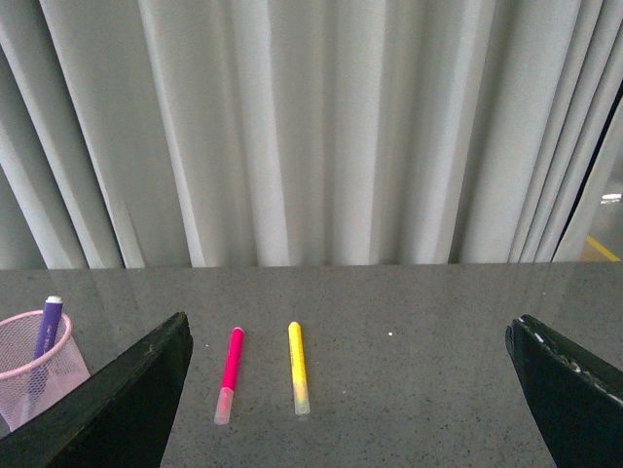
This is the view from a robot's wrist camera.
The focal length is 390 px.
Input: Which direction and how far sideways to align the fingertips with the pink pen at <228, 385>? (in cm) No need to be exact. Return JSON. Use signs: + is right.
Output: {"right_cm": -10}
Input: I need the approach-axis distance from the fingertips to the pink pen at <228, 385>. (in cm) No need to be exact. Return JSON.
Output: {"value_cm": 21}
